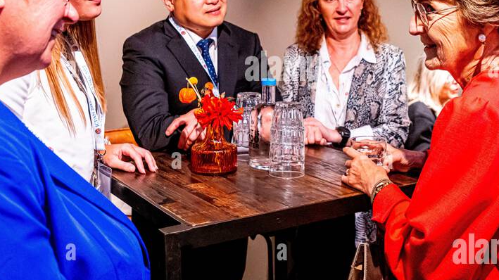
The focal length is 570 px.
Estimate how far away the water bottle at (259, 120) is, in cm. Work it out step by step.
Edges: (267, 77), (257, 169)
Physical size ≈ 35.4 cm
Size in the image = √((267 − 257)² + (169 − 77)²) = 93 px
Depth = focal length × physical size / size in the image = 570 × 35.4 / 93 = 217.0 cm
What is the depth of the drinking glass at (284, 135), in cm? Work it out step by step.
Edges: (288, 102), (286, 178)
Physical size ≈ 25.1 cm
Size in the image = √((288 − 286)² + (178 − 102)²) = 76 px
Depth = focal length × physical size / size in the image = 570 × 25.1 / 76 = 188.2 cm
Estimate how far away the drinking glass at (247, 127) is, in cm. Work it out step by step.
Edges: (248, 91), (244, 153)
Physical size ≈ 22.6 cm
Size in the image = √((248 − 244)² + (153 − 91)²) = 62 px
Depth = focal length × physical size / size in the image = 570 × 22.6 / 62 = 207.8 cm
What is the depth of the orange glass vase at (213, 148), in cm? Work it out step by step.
Edges: (212, 127), (212, 175)
Physical size ≈ 15.3 cm
Size in the image = 175 − 127 = 48 px
Depth = focal length × physical size / size in the image = 570 × 15.3 / 48 = 181.7 cm
